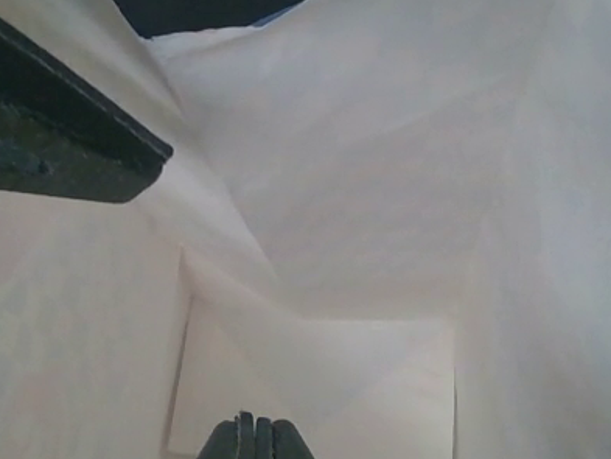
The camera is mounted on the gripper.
1. What distance separates the white bag floor at (353, 408) from the camera?
A) 13.0 in
B) 7.5 in
A) 13.0 in
2. What is the depth value of the spot at (322, 395)?
A) 128.5 in
B) 28.1 in
C) 60.1 in
D) 13.1 in
D) 13.1 in
3. What distance separates the spot at (398, 346) from the camera?
A) 9.5 in
B) 6.7 in
C) 4.8 in
D) 13.5 in
D) 13.5 in
4. Measure how far the spot at (454, 357) and the white bag floor at (353, 408) are from each other.
A) 6.6 in
B) 1.4 in
C) 2.4 in
D) 4.0 in
C) 2.4 in
5. How distant is the spot at (322, 395) from the spot at (432, 423)?
A) 0.3 in
B) 0.5 in
C) 2.3 in
D) 1.1 in
C) 2.3 in
6. How far away does the spot at (454, 357) sit from the point where this was shot?
A) 7.8 in
B) 2.8 in
C) 13.2 in
D) 4.6 in
C) 13.2 in
7. When you look at this photo, can you tell me which of the two, the spot at (207, 311) or the spot at (142, 33), is positioned farther away from the camera that took it?
A) the spot at (207, 311)
B) the spot at (142, 33)
B) the spot at (142, 33)
